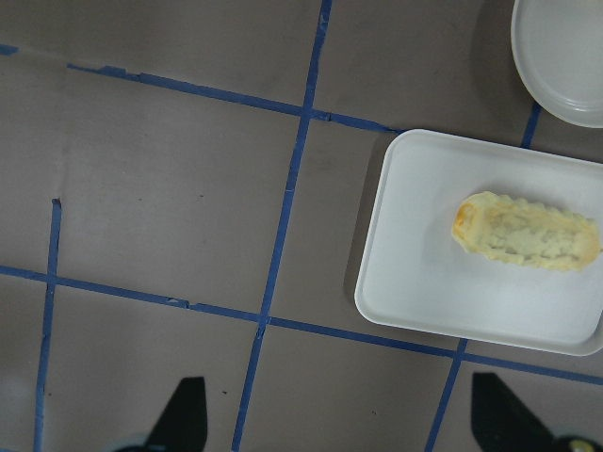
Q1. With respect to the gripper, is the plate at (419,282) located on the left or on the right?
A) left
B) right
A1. B

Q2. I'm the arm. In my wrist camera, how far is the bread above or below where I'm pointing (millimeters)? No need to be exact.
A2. up 19 mm

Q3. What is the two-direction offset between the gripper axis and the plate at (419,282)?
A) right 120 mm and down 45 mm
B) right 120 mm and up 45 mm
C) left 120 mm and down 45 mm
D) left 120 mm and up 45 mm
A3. A

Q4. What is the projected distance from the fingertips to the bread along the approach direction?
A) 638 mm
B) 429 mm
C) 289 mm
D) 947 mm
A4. C

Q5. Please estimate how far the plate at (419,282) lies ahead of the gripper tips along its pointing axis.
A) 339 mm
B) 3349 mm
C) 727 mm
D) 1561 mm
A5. A

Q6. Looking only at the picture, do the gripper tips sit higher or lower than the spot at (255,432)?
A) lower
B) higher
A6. B

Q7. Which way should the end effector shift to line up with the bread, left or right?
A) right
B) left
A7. A

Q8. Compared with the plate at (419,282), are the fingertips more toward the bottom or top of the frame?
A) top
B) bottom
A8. B

